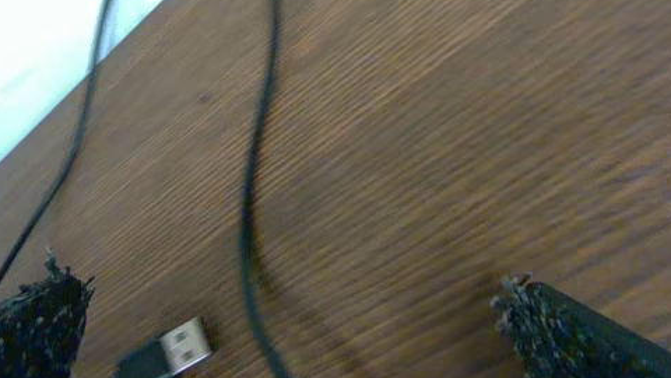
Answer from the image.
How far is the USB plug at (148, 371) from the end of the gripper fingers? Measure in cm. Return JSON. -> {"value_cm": 8.4}
